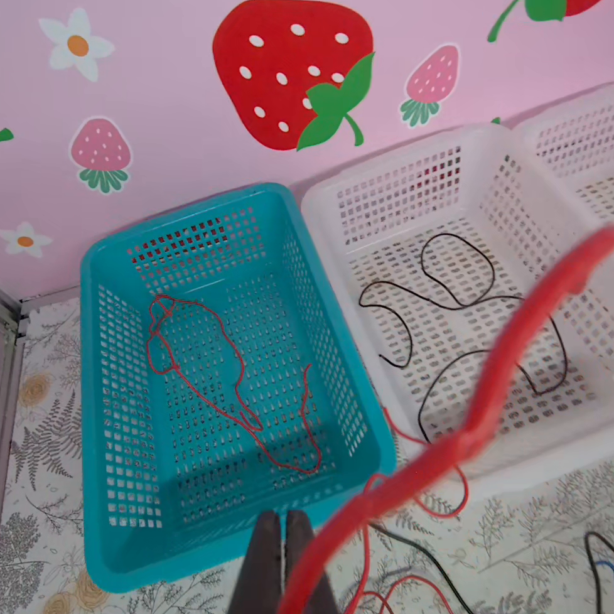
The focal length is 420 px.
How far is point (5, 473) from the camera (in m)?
0.50
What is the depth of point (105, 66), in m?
0.43
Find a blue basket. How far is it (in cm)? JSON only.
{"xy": [118, 393], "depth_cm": 44.8}
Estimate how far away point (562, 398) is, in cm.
43.4
